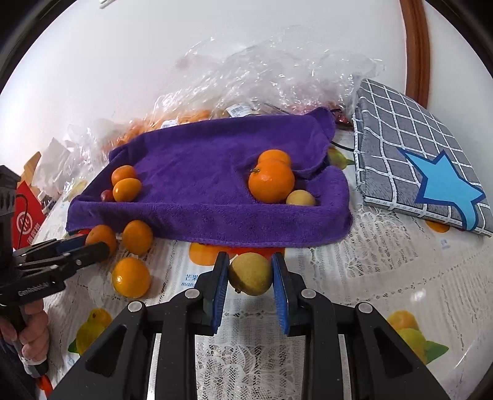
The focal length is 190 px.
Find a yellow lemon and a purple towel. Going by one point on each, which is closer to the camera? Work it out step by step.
Yellow lemon: pixel (250, 274), depth ~ 10.1 cm
Purple towel: pixel (197, 160), depth ~ 26.2 cm
Depths: 10.1 < 26.2
Closer: yellow lemon
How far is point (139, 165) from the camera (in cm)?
29.1
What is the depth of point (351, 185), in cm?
19.3
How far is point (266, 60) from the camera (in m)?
0.288
